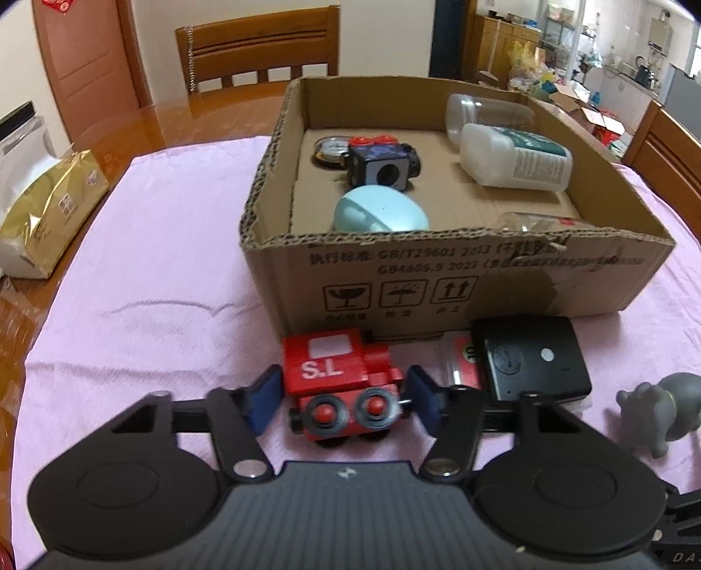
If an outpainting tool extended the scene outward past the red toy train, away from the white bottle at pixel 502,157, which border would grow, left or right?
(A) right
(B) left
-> B
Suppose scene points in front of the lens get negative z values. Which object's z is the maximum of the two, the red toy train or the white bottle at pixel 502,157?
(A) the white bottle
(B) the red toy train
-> B
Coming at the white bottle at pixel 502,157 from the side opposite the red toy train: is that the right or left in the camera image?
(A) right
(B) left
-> A
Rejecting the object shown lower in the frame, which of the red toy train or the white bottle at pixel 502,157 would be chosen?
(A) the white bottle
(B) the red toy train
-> A
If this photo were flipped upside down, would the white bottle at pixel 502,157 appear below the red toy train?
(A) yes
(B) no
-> A
